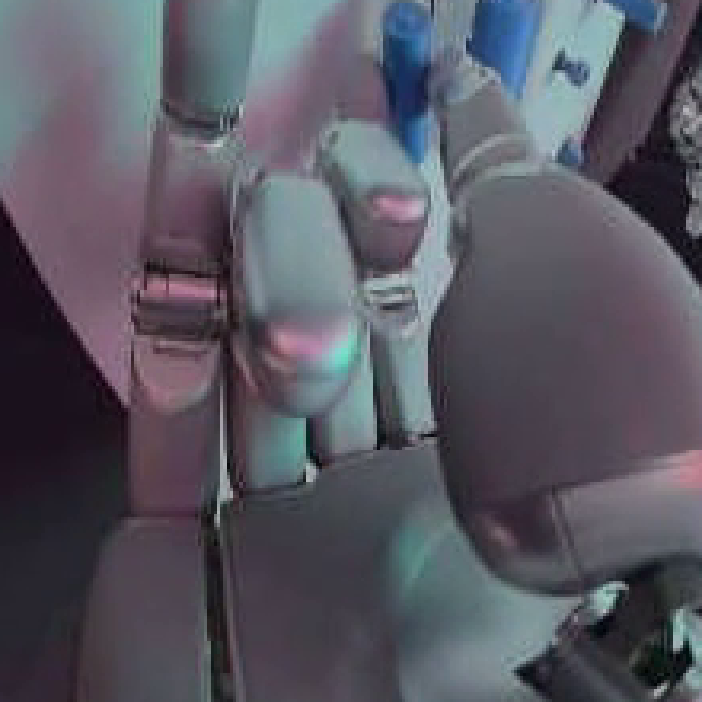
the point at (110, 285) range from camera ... 124 mm
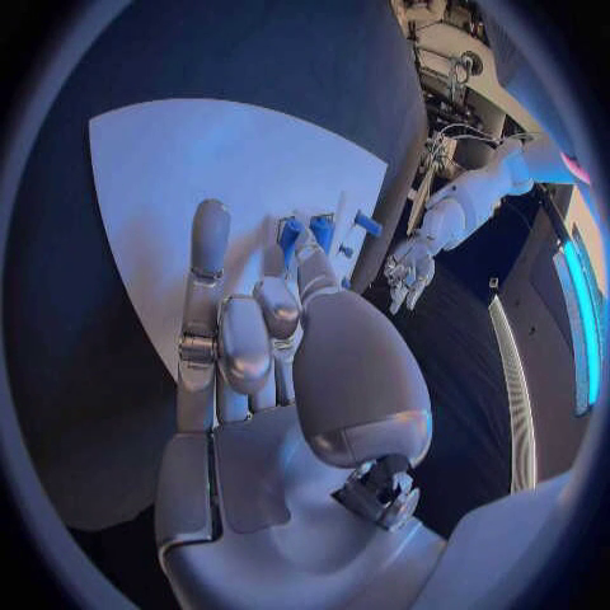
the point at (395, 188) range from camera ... 401 mm
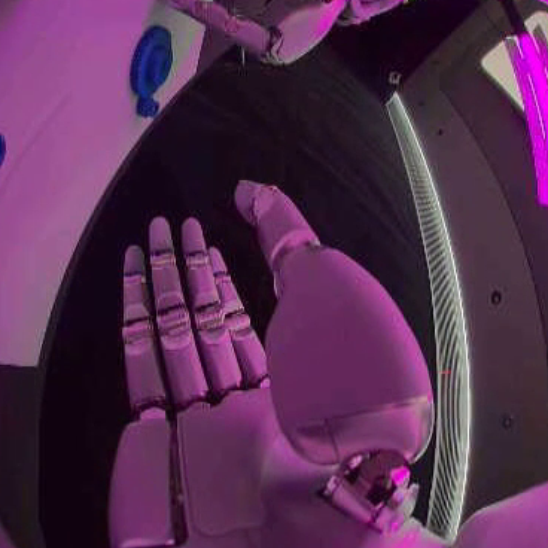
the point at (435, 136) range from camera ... 1478 mm
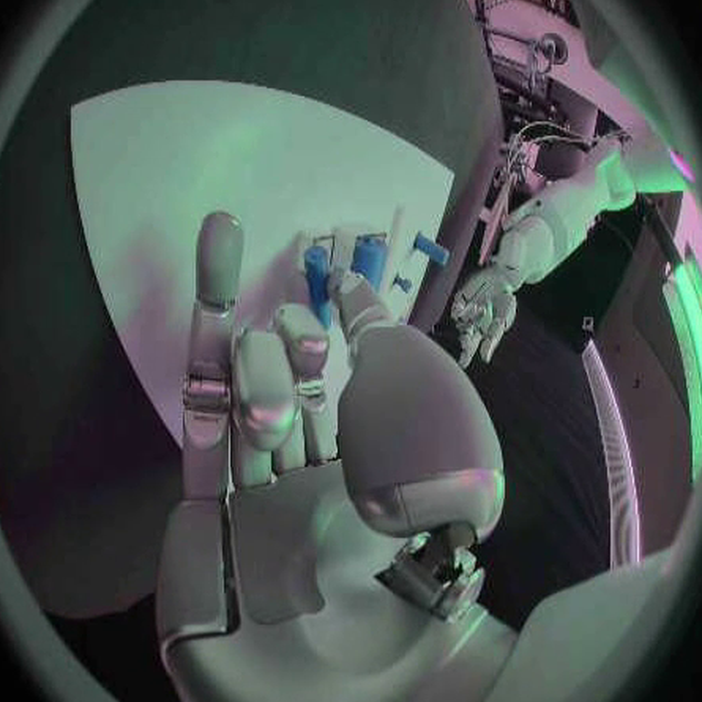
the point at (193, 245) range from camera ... 78 mm
